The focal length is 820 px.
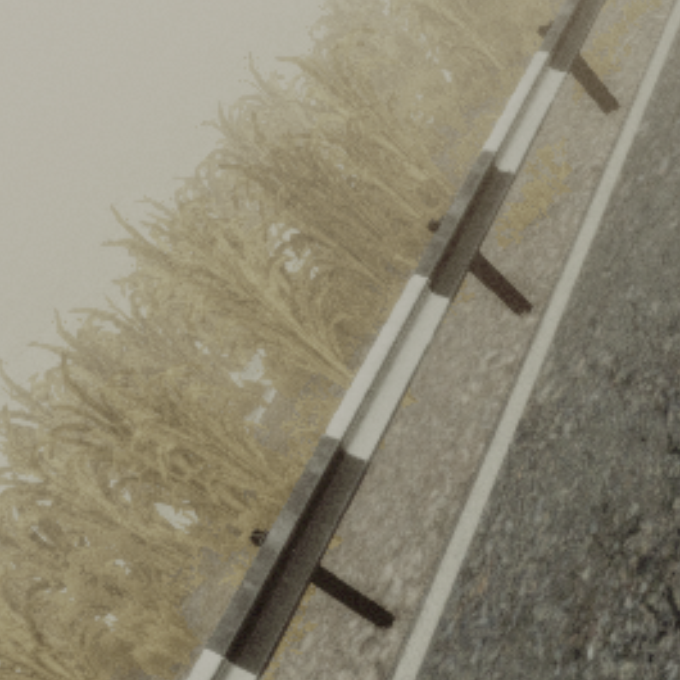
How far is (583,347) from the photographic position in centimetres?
444

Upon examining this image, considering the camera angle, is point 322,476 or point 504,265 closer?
point 322,476

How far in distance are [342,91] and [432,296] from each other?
9.95 feet

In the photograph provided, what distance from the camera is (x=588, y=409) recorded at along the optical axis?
13.5 feet

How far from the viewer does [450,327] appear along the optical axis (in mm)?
6042

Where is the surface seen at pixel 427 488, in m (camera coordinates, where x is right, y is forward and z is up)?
(0.55, 5.10, -0.84)

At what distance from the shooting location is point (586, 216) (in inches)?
207

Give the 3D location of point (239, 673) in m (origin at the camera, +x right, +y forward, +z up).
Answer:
(-0.38, 3.97, -1.37)

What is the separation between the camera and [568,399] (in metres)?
4.30

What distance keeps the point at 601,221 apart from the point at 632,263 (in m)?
0.62

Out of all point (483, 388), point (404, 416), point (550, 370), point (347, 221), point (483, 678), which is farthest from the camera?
point (347, 221)

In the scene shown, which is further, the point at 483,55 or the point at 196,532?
the point at 483,55

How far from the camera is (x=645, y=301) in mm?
4229

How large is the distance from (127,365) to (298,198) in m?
2.53

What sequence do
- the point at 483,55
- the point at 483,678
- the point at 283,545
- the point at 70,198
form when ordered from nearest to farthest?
the point at 483,678 → the point at 283,545 → the point at 483,55 → the point at 70,198

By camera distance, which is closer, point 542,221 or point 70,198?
point 542,221

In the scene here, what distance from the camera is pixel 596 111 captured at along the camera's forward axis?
20.7ft

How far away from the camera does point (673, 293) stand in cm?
408

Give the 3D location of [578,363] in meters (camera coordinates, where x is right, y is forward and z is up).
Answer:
(1.30, 4.40, -0.11)

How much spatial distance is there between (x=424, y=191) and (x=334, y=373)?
1957mm

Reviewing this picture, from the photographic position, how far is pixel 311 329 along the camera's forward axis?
6753 millimetres

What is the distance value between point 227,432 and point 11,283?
98.6 ft
